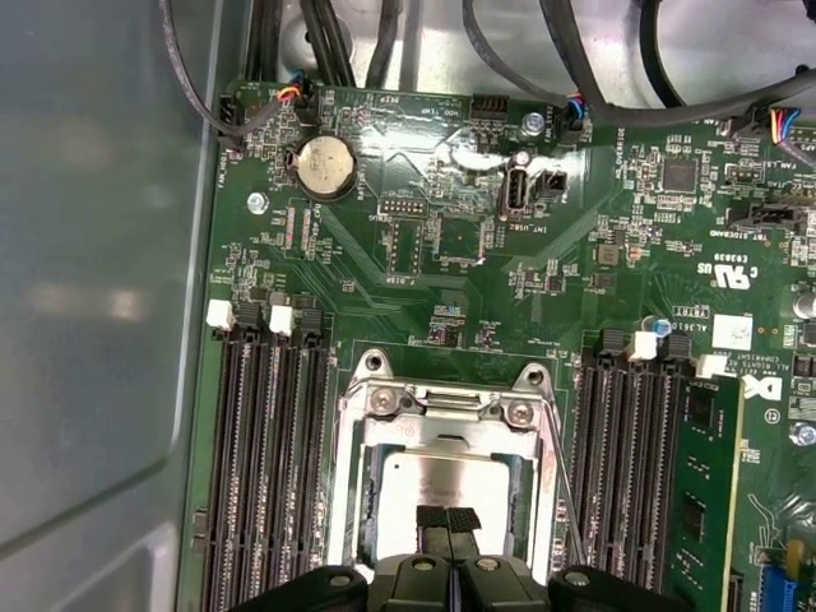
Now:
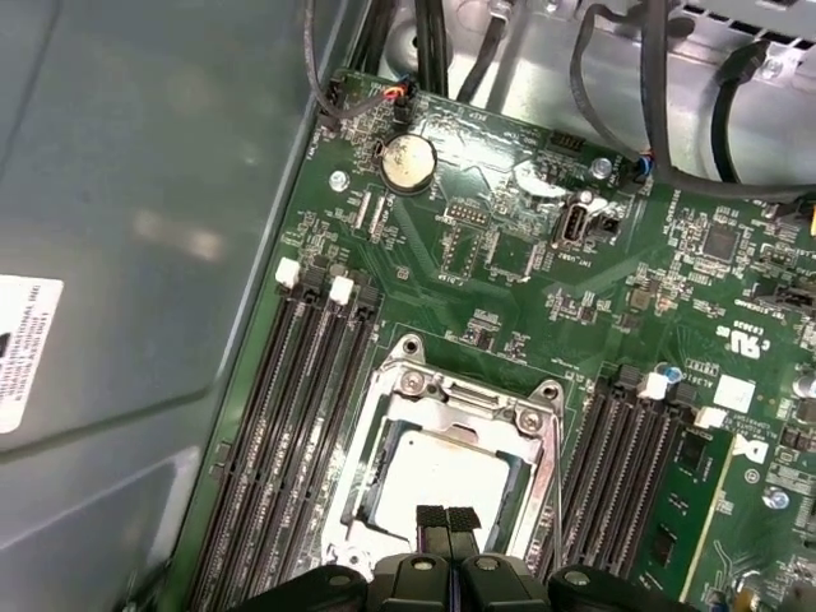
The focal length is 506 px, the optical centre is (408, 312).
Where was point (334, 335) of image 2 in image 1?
[289, 370]
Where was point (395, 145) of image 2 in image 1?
[307, 151]
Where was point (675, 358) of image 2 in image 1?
[660, 309]
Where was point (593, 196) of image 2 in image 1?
[531, 156]
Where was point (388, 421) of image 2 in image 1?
[367, 448]
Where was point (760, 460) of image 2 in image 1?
[777, 397]
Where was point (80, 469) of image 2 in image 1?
out of view
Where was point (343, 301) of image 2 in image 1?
[287, 331]
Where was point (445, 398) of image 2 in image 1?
[423, 409]
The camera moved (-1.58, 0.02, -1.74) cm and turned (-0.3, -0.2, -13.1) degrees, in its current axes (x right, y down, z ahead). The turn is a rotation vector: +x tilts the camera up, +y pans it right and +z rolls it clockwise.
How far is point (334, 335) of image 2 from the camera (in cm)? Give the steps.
In image 1: (289, 370)
Lens distortion: small
With the camera's turn undone = (289, 370) rotated by (0.3, 0.2, 13.1) degrees = (281, 339)
Parallax in x = 281 - 334 = -53 px
Pixels from centre = 281 - 408 = -127 px
Depth = (focal length * move right - pixels from centre * move ahead) / parallax = (506 * (-1.58) - (-127) * (-1.74)) / (-53) = (-799.48 - 220.98) / (-53) = -1020.46 / (-53) = 19.3 cm
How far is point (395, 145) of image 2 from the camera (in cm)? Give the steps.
In image 1: (307, 151)
Lens distortion: small
With the camera's turn undone = (307, 151) rotated by (0.3, 0.2, 13.1) degrees = (348, 130)
Parallax in x = 348 - 395 = -47 px
Pixels from centre = 348 - 408 = -60 px
Depth = (focal length * move right - pixels from centre * move ahead) / parallax = (506 * (-1.58) - (-60) * (-1.74)) / (-47) = (-799.48 - 104.4) / (-47) = -903.88 / (-47) = 19.2 cm
